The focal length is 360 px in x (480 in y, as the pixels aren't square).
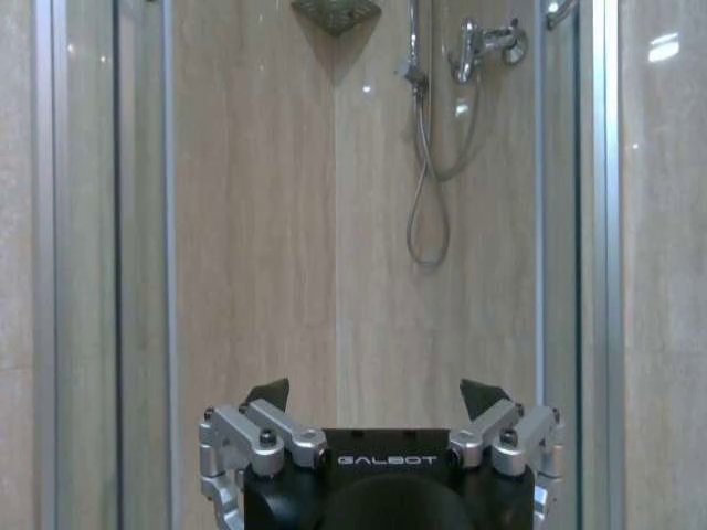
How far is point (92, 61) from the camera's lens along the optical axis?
747 millimetres

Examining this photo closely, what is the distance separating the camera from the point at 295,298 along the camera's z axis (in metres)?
1.203

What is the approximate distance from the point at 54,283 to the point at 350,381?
85.6 centimetres

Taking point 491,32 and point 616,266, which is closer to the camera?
point 616,266

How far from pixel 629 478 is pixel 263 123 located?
1.162m

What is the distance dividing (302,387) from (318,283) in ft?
0.900

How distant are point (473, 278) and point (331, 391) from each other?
611 mm

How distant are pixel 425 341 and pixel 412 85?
0.580 metres

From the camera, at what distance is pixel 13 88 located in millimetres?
679

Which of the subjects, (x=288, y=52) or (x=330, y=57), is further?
(x=330, y=57)

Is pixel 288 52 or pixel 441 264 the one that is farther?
pixel 288 52

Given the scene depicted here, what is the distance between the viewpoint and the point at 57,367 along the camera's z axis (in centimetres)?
68.7

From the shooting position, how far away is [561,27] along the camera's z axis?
0.517 m

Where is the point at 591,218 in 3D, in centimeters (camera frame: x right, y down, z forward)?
(52.0, -9.3, 80.4)

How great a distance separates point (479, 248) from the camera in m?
0.992

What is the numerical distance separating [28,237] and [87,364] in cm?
21.6

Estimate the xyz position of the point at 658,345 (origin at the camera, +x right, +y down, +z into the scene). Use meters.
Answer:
(0.621, 0.112, 0.745)

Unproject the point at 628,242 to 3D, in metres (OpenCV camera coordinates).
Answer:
(0.581, -0.050, 0.775)

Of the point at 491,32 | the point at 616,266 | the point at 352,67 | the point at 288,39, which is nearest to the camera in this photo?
the point at 616,266

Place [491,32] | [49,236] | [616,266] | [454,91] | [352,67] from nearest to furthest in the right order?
1. [49,236]
2. [616,266]
3. [491,32]
4. [454,91]
5. [352,67]

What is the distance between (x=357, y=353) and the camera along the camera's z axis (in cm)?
126.0

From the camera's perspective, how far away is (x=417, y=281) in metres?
1.115

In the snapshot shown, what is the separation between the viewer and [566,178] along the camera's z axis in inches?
20.26
